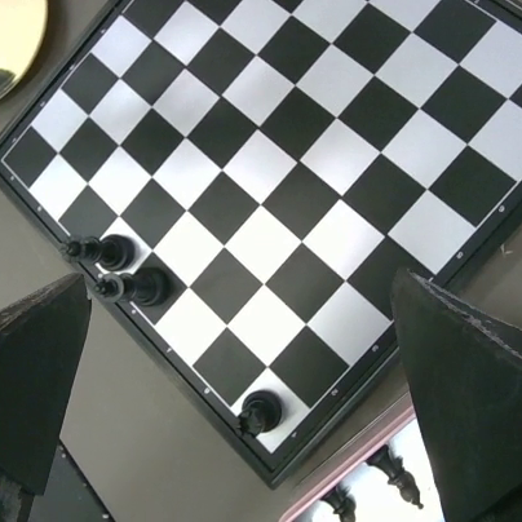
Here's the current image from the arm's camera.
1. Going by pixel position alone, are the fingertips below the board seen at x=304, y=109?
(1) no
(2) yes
(2)
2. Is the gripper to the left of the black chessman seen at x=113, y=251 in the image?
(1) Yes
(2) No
(2)
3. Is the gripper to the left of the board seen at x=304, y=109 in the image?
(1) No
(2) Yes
(2)
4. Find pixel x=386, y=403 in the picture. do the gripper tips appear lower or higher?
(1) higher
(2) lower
(1)
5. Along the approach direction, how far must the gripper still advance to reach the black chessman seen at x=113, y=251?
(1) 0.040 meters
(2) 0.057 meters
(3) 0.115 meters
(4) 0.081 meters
(3)
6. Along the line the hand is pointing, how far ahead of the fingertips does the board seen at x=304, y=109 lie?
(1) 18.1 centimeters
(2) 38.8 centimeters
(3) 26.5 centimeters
(1)
